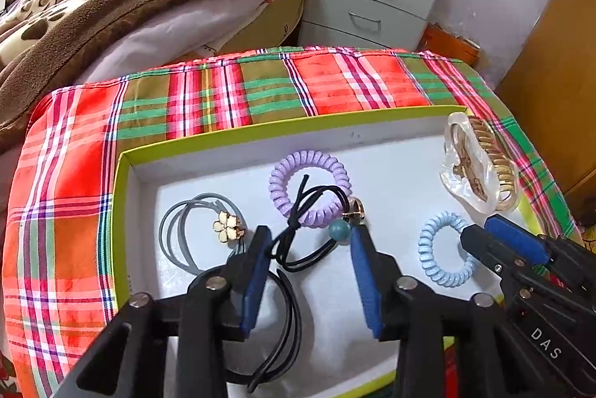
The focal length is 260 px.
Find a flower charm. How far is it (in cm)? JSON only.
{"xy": [227, 226], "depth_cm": 13.2}
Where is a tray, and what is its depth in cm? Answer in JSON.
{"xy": [391, 151], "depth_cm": 20.1}
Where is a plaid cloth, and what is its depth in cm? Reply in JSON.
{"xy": [96, 122], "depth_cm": 15.9}
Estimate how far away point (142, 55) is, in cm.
29.9
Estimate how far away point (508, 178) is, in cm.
14.8
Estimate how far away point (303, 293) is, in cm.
13.1
